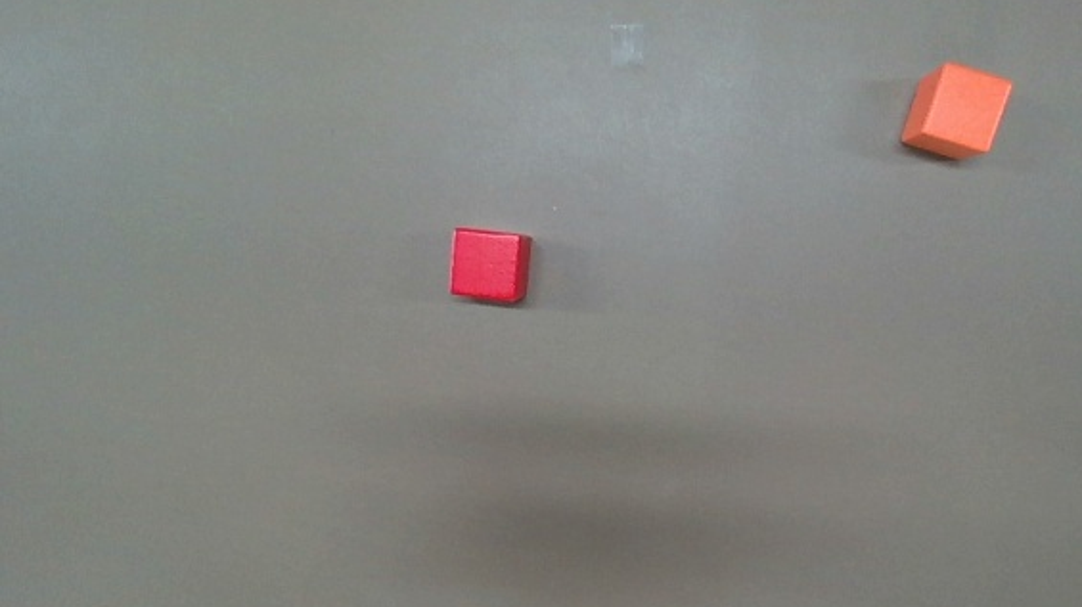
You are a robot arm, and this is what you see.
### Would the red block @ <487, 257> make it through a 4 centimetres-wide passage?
no

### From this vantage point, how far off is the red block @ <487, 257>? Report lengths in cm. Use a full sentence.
In this image, the depth of the red block @ <487, 257> is roughly 54.1 centimetres.

